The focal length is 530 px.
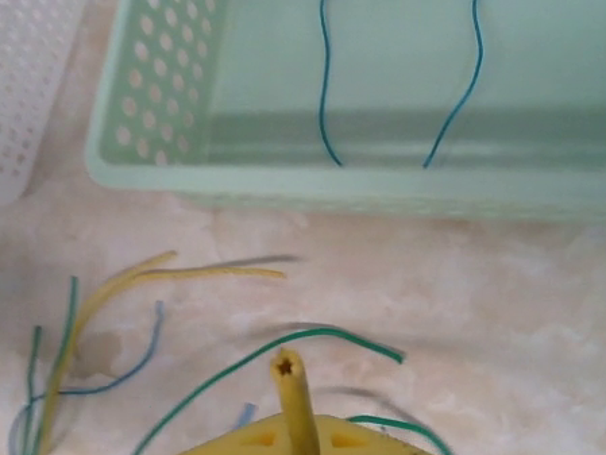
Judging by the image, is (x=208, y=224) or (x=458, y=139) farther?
(x=208, y=224)

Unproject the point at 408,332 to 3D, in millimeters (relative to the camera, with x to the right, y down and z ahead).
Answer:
(51, 51, 254)

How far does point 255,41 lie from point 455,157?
142 millimetres

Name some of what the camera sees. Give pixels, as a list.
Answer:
- yellow cable (296, 417)

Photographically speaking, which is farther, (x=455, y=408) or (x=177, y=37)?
(x=177, y=37)

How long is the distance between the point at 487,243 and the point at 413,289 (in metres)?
0.04

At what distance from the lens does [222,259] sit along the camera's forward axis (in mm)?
295

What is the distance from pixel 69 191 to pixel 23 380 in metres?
0.12

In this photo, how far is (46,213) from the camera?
34.4 centimetres

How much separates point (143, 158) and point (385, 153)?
0.403ft

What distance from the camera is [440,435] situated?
0.24 metres

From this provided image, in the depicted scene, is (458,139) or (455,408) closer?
(455,408)

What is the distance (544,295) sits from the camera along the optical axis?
0.24m

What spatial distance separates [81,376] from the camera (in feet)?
1.00

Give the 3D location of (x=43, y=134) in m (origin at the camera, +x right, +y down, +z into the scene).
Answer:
(-0.172, -0.062, 0.352)

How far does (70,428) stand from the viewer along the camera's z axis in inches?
11.72

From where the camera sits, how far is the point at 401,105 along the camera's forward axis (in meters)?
0.28

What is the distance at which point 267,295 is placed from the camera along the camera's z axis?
0.923 ft
